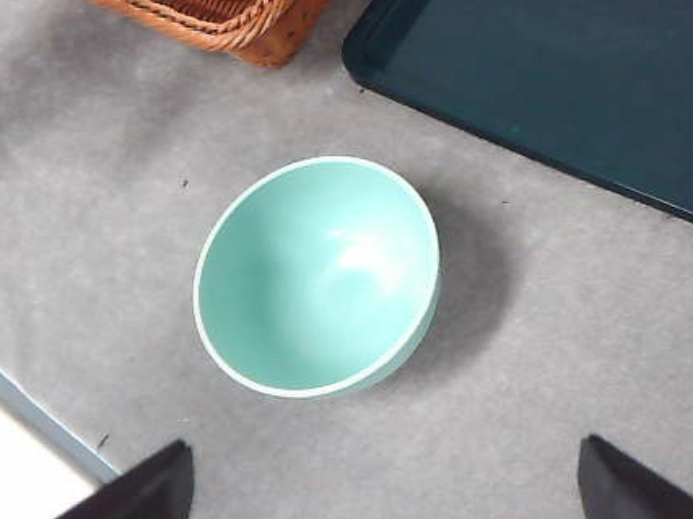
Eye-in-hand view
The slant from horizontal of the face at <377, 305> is 10°.
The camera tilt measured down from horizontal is 58°.
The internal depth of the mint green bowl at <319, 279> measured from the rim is 5.3cm.
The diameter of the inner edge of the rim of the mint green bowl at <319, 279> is 11.2cm.
